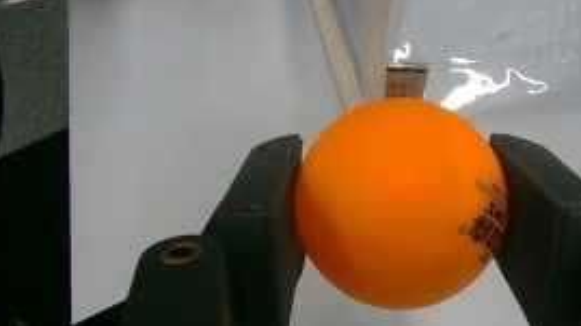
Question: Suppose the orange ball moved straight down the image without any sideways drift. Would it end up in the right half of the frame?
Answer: yes

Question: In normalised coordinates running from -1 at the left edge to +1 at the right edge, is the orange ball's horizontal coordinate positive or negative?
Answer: positive

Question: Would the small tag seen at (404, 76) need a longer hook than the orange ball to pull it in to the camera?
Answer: yes

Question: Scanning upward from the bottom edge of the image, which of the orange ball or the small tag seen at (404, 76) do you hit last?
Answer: the small tag

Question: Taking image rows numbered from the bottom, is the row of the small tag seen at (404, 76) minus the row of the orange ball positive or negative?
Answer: positive

